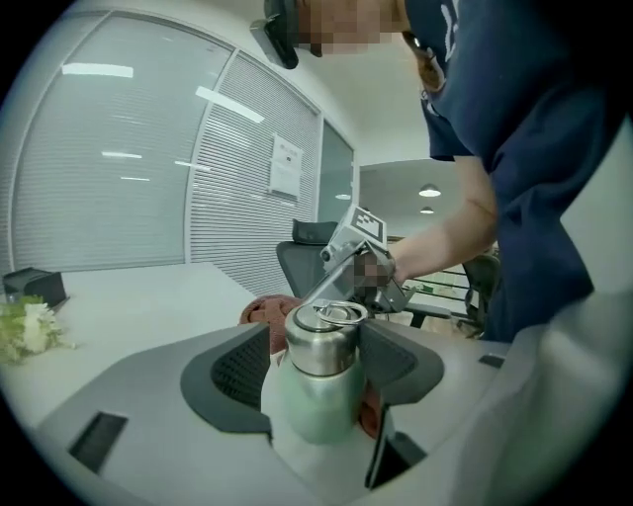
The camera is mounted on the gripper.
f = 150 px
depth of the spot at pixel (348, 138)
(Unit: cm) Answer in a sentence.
From the lens, the spot at pixel (348, 138) is about 188.2 centimeters away.
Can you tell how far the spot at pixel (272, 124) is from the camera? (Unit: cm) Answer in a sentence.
From the viewpoint of this photo, the spot at pixel (272, 124) is 95.3 centimeters away.
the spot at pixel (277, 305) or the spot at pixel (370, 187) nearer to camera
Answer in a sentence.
Between the spot at pixel (277, 305) and the spot at pixel (370, 187), the one closer to the camera is the spot at pixel (277, 305).
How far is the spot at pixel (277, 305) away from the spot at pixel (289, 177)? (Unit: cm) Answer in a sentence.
The spot at pixel (277, 305) and the spot at pixel (289, 177) are 123.5 centimeters apart.
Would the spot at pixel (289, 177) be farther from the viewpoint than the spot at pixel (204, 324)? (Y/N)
Y
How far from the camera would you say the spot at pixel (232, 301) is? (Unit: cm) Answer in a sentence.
Seen from the camera, the spot at pixel (232, 301) lies at a depth of 37.6 centimeters.
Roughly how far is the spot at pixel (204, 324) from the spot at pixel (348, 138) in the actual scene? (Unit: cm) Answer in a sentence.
The distance from the spot at pixel (204, 324) to the spot at pixel (348, 138) is 255.7 centimeters.
